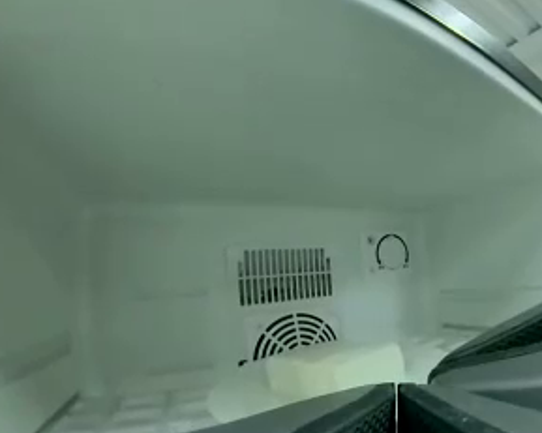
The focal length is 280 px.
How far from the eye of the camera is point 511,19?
1.805 metres

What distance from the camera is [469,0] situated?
1.802 metres

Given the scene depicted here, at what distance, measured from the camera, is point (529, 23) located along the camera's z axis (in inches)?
68.63

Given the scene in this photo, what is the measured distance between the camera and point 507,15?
5.851 ft

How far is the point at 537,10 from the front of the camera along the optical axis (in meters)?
1.572
